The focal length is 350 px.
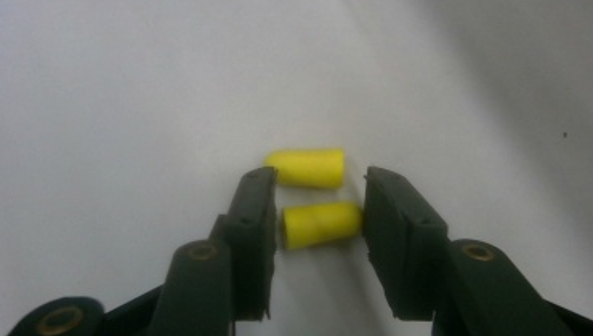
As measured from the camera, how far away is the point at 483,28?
13.6cm

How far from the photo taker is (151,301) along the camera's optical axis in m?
0.063

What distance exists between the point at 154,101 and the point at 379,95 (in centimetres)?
8.0

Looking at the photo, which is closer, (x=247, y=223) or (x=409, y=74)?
(x=247, y=223)

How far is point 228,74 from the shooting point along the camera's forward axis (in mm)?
126

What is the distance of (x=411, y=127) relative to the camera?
0.124 meters

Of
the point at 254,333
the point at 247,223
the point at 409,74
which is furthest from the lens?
the point at 409,74

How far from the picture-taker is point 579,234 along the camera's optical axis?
4.63 inches

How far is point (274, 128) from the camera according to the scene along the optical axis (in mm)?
122

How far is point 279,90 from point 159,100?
4.3 cm

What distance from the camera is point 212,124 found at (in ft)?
0.397

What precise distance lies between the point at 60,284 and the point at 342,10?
13.6cm

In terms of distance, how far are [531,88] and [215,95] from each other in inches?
4.58

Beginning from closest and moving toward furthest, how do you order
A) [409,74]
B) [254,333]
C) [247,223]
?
[247,223]
[254,333]
[409,74]

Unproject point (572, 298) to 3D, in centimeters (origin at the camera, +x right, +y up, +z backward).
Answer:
(8.8, -4.2, -11.2)

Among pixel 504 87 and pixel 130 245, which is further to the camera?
pixel 504 87

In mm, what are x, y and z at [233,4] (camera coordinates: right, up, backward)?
(-24, 63, -134)

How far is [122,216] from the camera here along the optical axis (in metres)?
0.111

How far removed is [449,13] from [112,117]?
0.132 m

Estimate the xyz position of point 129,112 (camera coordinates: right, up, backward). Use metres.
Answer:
(-0.059, 0.019, -0.120)

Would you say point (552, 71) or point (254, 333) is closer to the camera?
point (254, 333)

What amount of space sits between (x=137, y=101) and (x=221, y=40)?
3.8 centimetres

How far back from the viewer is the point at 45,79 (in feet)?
0.400
